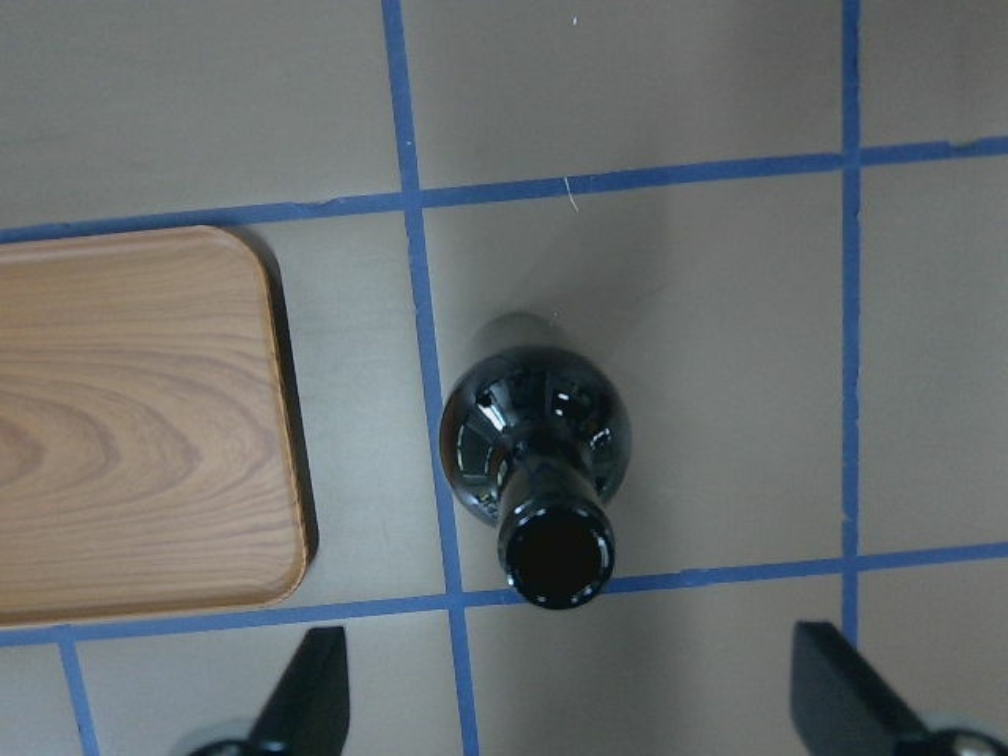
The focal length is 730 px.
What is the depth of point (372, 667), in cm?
45.4
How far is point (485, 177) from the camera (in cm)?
39.9
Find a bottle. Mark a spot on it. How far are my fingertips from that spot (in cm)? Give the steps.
Where the fingertips would meet: at (564, 642), depth: about 16.0 cm
Bottle: at (533, 421), depth: about 24.7 cm
Ahead = object depth - fingertip depth = 24.7 - 16.0 = 8.7 cm
Right of the fingertips: about -0.4 cm
Down from the fingertips: about -4.3 cm
Straight-line distance = sqrt(ahead^2 + right^2 + down^2) = sqrt(8.7^2 + (-0.4)^2 + (-4.3)^2) = 9.7 cm
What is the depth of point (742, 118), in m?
0.394
